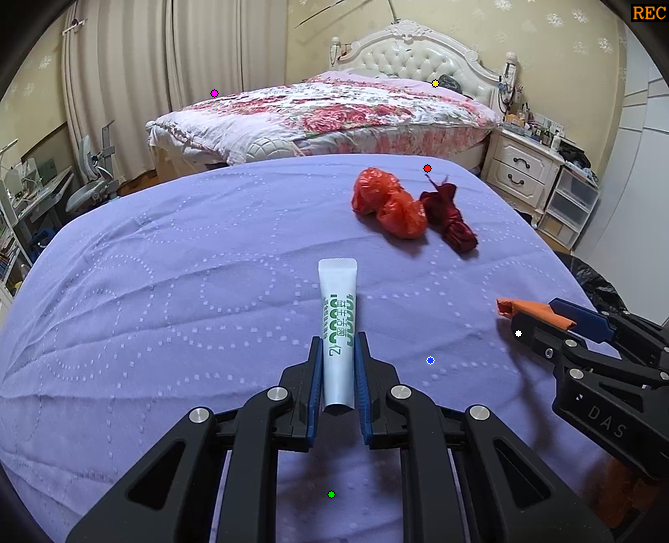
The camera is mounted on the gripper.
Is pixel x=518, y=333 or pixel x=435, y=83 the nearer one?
pixel x=518, y=333
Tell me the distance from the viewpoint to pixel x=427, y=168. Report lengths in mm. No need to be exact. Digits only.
327
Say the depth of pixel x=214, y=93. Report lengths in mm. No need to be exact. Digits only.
1865
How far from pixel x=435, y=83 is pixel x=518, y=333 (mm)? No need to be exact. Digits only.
2270
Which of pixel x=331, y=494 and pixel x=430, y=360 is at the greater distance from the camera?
pixel x=430, y=360
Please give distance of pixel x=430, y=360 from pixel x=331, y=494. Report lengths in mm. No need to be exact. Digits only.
90
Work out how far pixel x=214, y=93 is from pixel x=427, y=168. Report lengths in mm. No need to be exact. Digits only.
2712
